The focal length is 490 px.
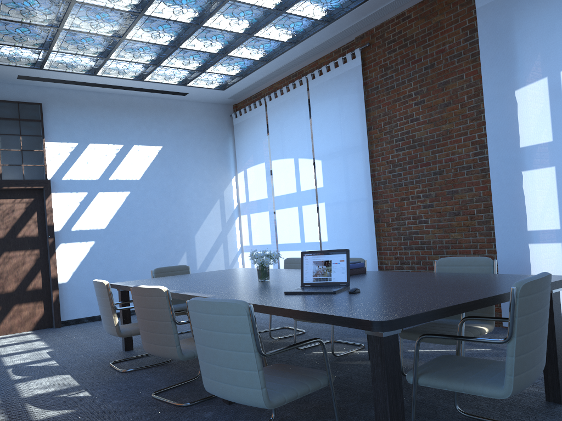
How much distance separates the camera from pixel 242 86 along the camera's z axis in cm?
894

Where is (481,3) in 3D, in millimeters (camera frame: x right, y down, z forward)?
(2196, -2480, 5323)

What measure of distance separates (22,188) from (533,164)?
7327 mm

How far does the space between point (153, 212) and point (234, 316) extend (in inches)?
274

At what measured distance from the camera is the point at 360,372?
4162 millimetres

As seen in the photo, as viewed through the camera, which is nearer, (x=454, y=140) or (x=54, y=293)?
(x=454, y=140)

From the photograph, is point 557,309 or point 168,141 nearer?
point 557,309

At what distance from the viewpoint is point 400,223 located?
6.56 metres

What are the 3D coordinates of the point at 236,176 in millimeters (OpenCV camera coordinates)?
(-916, -1113, 10077)

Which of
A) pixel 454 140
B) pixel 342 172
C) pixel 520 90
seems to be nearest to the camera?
pixel 520 90

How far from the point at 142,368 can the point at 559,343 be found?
144 inches

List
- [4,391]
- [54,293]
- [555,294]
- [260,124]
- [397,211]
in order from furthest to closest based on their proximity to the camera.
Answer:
[260,124]
[54,293]
[397,211]
[4,391]
[555,294]

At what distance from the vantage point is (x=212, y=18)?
613 cm

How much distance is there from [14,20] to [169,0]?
1.88m

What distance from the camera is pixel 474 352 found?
4513 millimetres

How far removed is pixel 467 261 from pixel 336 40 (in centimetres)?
436

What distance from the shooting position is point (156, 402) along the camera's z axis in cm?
380

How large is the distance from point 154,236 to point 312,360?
5.21m

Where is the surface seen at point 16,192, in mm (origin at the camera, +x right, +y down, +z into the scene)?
(-4265, -600, 7832)

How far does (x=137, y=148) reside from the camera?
29.3 feet

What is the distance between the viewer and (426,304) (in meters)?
2.52

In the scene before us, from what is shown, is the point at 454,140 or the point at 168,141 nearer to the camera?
the point at 454,140

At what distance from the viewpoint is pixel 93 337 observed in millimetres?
6844
